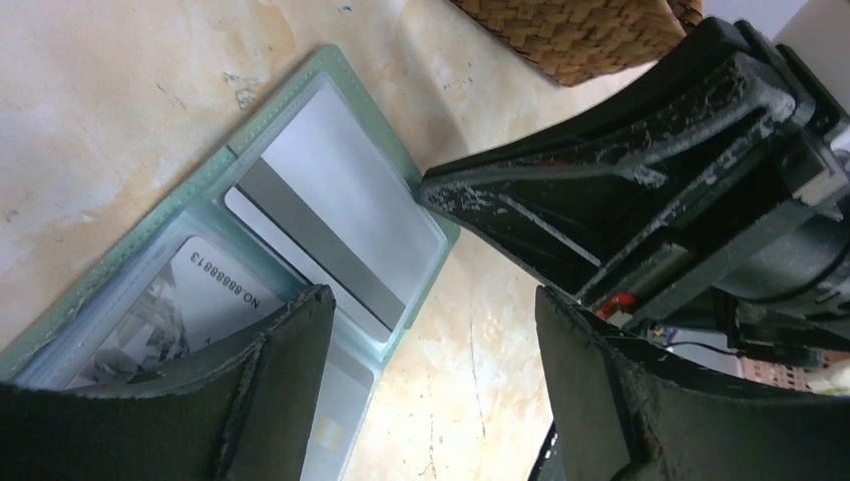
[request] With pixel x increasing to the right, is the thin credit card at pixel x=204, y=300's x-coordinate minus the image centre's x negative or positive?
[reply] negative
[request] If the thin credit card at pixel x=204, y=300 were pushed directly away from the centre of the photo, which way would it move in the image, right or left?
[reply] left
